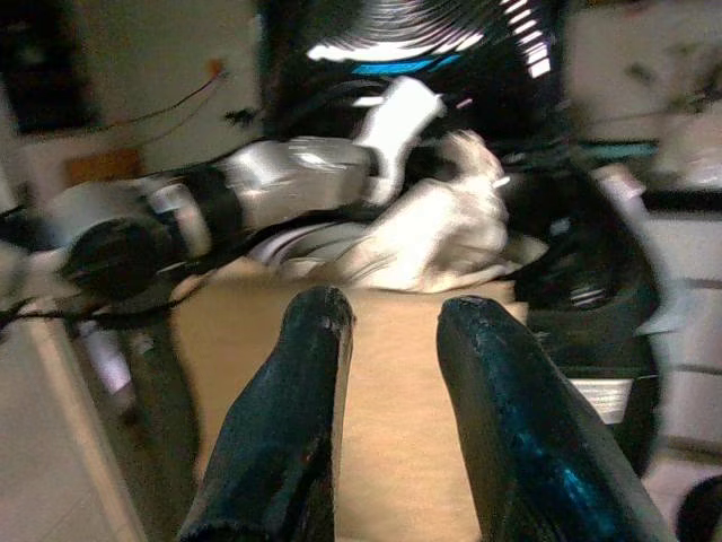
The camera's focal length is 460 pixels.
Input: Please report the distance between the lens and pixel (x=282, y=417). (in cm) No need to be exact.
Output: Approximately 6 cm.
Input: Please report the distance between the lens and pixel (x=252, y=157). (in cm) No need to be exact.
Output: Approximately 36 cm.
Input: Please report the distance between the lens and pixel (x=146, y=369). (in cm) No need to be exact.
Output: Approximately 51 cm.
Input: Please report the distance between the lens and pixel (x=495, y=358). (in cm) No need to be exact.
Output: Approximately 7 cm.
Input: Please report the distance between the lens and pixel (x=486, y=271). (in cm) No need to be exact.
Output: Approximately 47 cm.
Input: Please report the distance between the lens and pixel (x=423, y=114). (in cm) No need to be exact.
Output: Approximately 45 cm.
